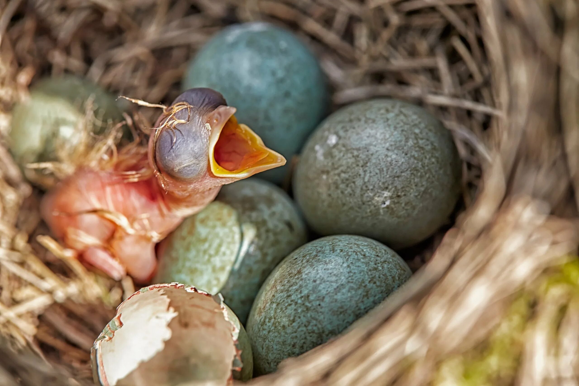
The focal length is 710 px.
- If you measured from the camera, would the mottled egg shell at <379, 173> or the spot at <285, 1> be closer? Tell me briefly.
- It looks like the mottled egg shell at <379, 173> is nearer.
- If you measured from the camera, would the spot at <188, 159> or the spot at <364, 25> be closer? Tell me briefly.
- It looks like the spot at <188, 159> is nearer.
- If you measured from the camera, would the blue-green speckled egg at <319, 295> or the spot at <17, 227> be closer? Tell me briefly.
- It looks like the blue-green speckled egg at <319, 295> is nearer.
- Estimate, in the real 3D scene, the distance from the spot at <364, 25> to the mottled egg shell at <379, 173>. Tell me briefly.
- Somewhere around 3.8 centimeters.
